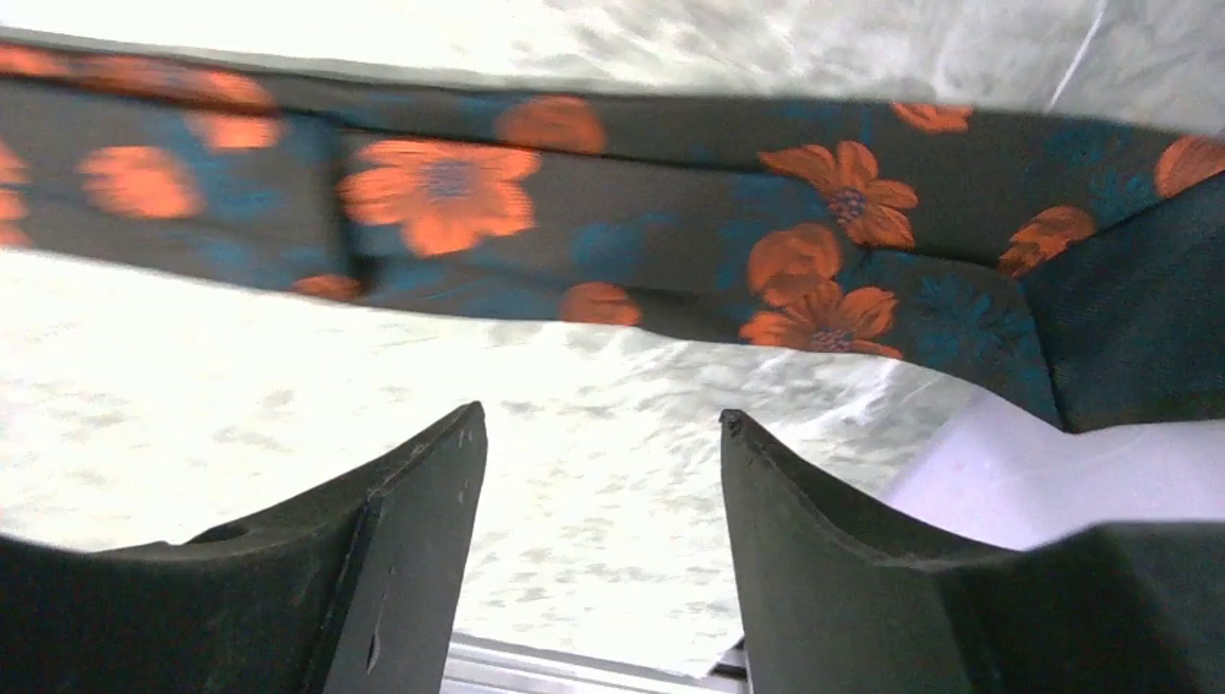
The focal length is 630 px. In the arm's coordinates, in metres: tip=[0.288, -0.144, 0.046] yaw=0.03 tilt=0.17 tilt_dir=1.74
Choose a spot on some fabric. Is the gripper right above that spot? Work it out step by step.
Fabric: at (809, 224)
Going straight down, the gripper lands at: (608, 314)
Error right in the picture ~ 0.052 m
Error up in the picture ~ 0.032 m
Picture right, in the arm's axes = (cos(yaw), sin(yaw)) = (cos(0.03), sin(0.03)) = (1.000, 0.030)
Picture up, in the arm's axes = (-sin(yaw), cos(yaw)) = (-0.030, 1.000)
Move = error right * picture right + error up * picture up = 0.052 * (1.000, 0.030) + 0.032 * (-0.030, 1.000) = (0.051, 0.034) m
Goal = tip + move = (0.288, -0.144) + (0.051, 0.034) = (0.339, -0.110) m
Distance to move = sqrt(0.051**2 + 0.034**2) = 0.061 m
Lined up (within 0.02 m)? 0.061 >= 0.02, so no
